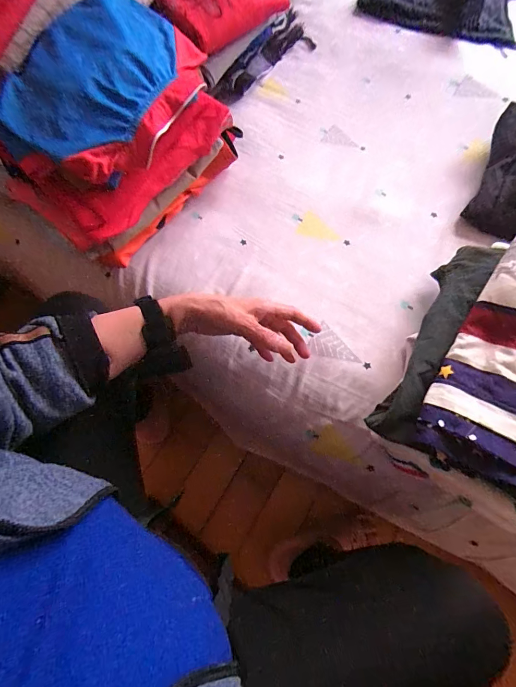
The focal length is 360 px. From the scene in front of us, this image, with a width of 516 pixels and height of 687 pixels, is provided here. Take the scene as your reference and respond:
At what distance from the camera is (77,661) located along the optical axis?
203 mm

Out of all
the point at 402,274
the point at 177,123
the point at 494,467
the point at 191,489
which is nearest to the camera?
the point at 494,467

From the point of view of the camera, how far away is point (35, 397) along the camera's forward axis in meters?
0.353

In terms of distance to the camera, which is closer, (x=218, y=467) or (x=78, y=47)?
(x=78, y=47)

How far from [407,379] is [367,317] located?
13.6cm

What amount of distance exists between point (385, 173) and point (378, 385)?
1.305 ft

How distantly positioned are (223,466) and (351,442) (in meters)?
0.416

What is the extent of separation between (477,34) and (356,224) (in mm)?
522

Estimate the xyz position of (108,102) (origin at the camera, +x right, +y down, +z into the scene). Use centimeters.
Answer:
(-18.2, -29.4, 42.2)

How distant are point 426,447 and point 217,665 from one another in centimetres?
28.3

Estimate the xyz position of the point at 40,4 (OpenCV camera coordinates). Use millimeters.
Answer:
(-282, -440, 443)

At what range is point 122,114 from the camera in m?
0.426

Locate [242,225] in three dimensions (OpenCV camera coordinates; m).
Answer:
(-0.027, -0.199, 0.596)

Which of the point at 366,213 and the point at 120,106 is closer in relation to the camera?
the point at 120,106

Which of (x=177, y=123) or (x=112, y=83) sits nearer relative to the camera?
(x=112, y=83)

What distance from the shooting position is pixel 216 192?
0.614m

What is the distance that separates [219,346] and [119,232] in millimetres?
211

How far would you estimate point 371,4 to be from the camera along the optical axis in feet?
2.376

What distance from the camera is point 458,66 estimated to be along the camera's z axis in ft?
2.233

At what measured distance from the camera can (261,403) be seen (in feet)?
1.771

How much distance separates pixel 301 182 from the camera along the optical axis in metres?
0.635

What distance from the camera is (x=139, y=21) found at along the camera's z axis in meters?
0.439

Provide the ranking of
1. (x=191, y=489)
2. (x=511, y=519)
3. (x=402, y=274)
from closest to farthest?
(x=511, y=519) < (x=402, y=274) < (x=191, y=489)
